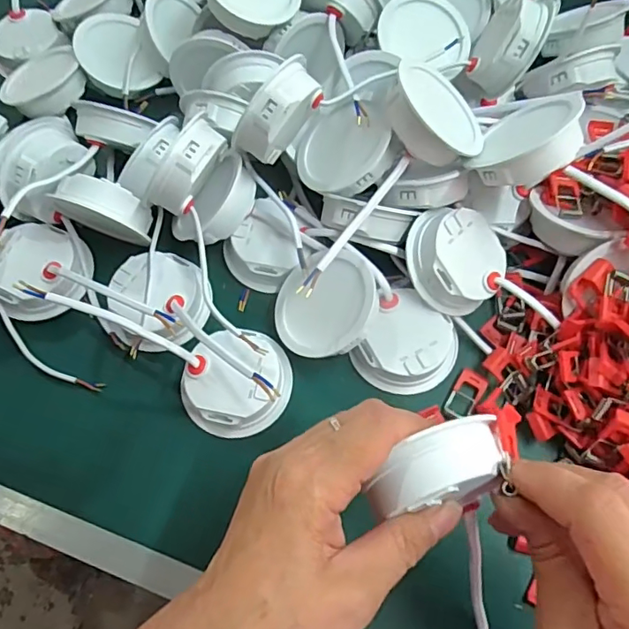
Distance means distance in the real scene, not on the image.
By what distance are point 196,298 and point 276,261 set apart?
0.059 metres

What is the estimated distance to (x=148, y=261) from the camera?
0.367 metres

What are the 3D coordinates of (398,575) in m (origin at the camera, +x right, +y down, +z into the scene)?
(0.033, 0.101, 0.205)

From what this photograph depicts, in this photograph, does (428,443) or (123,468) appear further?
(123,468)

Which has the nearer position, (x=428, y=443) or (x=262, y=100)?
(x=428, y=443)

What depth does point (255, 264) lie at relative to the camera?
36.4cm

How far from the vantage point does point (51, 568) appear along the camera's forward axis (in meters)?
1.031

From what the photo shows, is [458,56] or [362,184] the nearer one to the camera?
[362,184]

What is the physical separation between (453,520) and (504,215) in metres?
0.231

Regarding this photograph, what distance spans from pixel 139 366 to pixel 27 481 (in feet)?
0.317

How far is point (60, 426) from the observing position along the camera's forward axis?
1.136 ft

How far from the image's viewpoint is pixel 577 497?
180mm

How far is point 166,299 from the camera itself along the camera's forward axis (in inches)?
13.94

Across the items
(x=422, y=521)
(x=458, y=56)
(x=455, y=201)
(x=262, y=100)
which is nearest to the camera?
(x=422, y=521)

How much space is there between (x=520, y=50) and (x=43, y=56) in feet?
1.241

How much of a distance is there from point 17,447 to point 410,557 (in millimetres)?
265

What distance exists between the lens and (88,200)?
1.133ft

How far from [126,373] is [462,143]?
0.871 ft

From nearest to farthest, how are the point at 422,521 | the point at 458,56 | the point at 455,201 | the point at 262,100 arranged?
the point at 422,521, the point at 262,100, the point at 455,201, the point at 458,56

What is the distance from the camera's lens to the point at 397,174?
0.331 metres

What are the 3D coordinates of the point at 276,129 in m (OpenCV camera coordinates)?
(-0.023, -0.112, 0.321)

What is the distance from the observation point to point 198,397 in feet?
1.078

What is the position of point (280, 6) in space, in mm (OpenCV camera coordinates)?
(-25, -222, 383)
